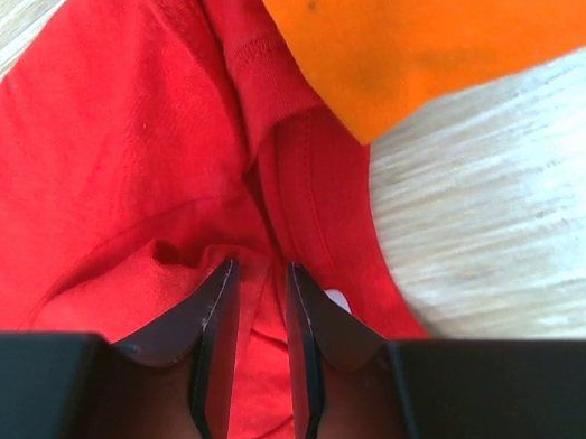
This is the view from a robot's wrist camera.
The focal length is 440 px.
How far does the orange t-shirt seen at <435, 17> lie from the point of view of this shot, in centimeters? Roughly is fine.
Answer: 9 cm
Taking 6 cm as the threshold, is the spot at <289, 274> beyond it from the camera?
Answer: Yep
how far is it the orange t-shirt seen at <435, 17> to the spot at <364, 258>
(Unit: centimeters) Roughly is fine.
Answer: 8 cm
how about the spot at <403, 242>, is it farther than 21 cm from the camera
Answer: Nope
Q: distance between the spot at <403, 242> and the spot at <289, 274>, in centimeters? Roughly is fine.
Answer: 4 cm
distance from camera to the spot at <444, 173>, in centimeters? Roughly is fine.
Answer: 13 cm
